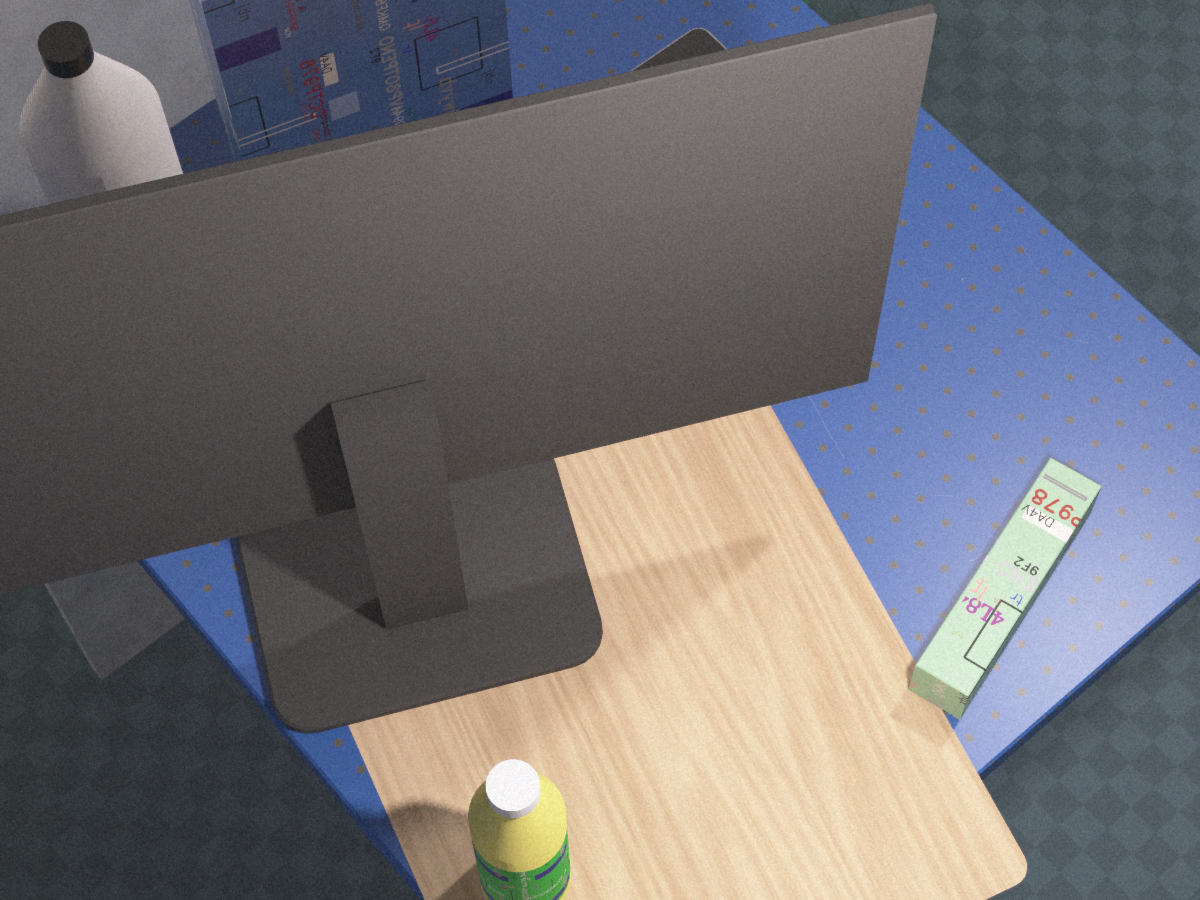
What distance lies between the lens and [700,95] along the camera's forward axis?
1123 mm

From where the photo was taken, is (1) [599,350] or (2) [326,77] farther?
(2) [326,77]

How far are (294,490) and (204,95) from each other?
575 millimetres

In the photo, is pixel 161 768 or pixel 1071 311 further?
pixel 161 768

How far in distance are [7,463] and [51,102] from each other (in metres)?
0.254

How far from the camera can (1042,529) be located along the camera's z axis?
1507mm

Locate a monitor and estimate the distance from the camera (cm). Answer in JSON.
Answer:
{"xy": [444, 348], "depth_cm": 127.1}

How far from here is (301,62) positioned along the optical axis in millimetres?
1530

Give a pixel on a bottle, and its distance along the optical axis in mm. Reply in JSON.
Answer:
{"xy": [520, 835], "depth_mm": 1314}

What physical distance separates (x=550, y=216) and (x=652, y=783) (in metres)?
0.448

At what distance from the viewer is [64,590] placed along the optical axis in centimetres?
225.9

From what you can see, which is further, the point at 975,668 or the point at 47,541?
the point at 975,668

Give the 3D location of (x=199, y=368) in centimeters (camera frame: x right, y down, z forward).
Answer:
(-21.1, -4.3, 122.2)

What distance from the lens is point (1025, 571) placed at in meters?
1.494

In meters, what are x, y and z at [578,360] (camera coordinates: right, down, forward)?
(-0.012, -0.051, 1.323)

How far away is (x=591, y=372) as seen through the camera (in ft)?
4.396

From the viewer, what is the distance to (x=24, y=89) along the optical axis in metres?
1.684

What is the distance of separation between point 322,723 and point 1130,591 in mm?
536

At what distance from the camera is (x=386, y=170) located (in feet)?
3.637
